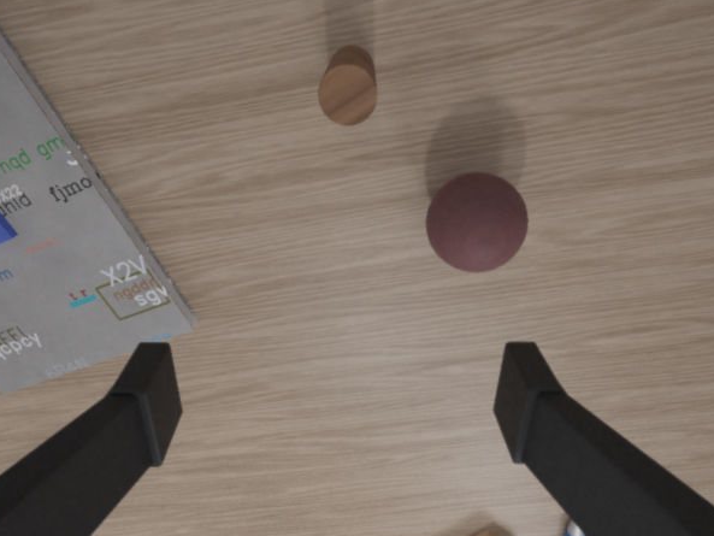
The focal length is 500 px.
farther one between pixel (630, 305) and pixel (481, 96): pixel (630, 305)
deeper object, the book near (64, 241) vs the ball near (477, 222): book
deeper object, pixel (225, 134) vs the cylinder near (348, 87): pixel (225, 134)
camera range gap pixel (31, 384) over pixel (673, 21) (inches): 4.5
estimated depth of pixel (415, 158) (inches): 11.7
pixel (82, 377) depth (inches): 15.2
3D dist the ball near (477, 222) to pixel (225, 134) (inches): 6.0
